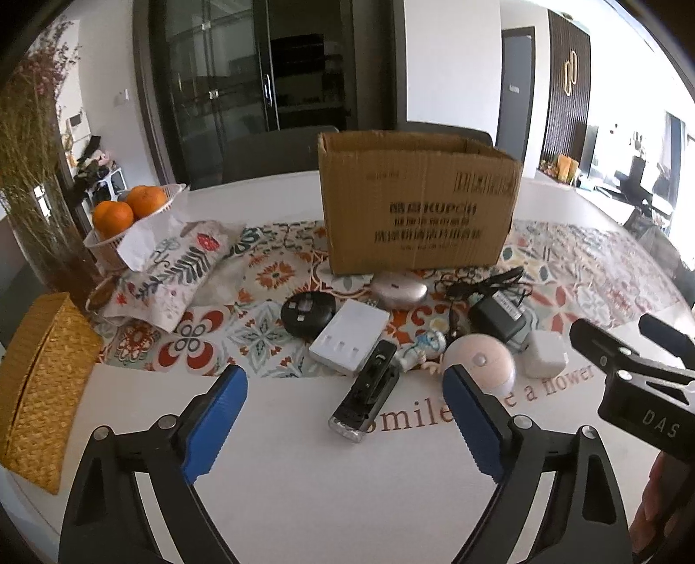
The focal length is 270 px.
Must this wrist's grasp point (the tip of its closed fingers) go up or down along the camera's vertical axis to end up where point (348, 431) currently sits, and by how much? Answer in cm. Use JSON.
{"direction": "down", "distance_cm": 6.8}

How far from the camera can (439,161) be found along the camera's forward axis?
229 millimetres

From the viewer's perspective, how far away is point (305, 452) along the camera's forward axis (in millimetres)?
185

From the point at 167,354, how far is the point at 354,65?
67.99 inches

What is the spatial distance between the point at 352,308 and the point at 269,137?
0.649 meters

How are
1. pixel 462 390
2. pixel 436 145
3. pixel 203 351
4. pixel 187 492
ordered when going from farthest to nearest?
pixel 436 145
pixel 203 351
pixel 462 390
pixel 187 492

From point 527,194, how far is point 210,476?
824mm

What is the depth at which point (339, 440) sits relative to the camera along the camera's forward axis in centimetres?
19.1

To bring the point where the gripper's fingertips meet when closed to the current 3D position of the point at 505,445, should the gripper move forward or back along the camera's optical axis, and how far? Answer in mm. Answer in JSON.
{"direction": "back", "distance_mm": 73}

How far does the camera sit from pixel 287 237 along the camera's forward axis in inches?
16.21

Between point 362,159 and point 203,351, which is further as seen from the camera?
point 203,351

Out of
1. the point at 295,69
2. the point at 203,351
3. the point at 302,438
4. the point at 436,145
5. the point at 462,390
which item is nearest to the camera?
the point at 462,390

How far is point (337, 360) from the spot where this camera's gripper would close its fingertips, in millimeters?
102

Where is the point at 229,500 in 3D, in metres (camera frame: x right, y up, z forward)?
(-0.092, -0.163, 0.151)

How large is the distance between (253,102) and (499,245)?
1554 millimetres

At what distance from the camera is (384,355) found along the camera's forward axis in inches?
8.04

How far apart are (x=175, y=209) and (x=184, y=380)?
0.235 metres

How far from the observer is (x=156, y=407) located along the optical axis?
0.675 feet

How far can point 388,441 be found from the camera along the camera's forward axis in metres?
0.188

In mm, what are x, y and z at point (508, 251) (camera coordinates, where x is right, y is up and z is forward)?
(261, 69, 363)

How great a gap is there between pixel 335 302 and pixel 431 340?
4.74 inches

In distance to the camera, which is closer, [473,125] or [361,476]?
[361,476]

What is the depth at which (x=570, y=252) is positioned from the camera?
1.189ft

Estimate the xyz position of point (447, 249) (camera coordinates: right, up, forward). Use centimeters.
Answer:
(12.5, 5.5, 30.6)

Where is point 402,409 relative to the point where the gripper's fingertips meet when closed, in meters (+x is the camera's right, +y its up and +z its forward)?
(0.049, -0.062, 0.077)

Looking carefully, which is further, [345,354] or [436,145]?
[436,145]

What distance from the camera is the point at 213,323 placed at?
0.286m
